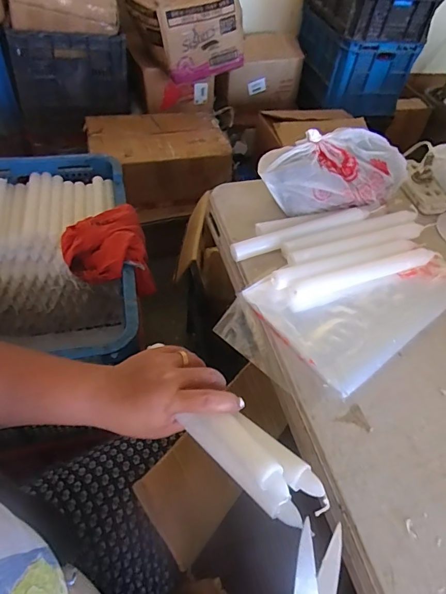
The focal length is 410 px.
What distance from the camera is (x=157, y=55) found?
1.42m

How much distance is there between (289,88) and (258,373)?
176.7cm

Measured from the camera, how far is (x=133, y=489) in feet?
1.50

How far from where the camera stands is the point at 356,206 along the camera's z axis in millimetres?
564

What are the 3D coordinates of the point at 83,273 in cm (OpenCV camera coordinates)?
(-25.1, -4.3, 73.4)

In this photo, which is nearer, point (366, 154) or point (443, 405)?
point (443, 405)

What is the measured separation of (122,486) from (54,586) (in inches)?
8.69

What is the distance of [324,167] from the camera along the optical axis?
1.769 feet

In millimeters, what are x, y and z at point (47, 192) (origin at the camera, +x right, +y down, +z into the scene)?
(-393, -234, 910)

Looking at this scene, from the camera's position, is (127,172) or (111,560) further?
(127,172)

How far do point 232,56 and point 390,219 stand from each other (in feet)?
3.98

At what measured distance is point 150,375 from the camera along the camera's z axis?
36.9cm

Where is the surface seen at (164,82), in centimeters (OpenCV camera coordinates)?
(-21.8, -79.9, 151.3)

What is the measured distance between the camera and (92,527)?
427 millimetres

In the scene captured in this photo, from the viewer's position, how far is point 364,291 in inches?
18.94

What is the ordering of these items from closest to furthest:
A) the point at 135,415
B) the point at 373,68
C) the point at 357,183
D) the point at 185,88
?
the point at 135,415 → the point at 357,183 → the point at 185,88 → the point at 373,68

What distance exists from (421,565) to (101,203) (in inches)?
33.17

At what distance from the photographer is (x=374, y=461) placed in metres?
0.36

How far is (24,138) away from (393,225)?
1.33 metres

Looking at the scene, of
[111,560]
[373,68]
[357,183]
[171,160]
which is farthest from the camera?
[373,68]

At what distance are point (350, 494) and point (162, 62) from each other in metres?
1.51

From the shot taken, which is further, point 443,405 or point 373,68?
point 373,68

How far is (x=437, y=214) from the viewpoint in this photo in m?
0.61
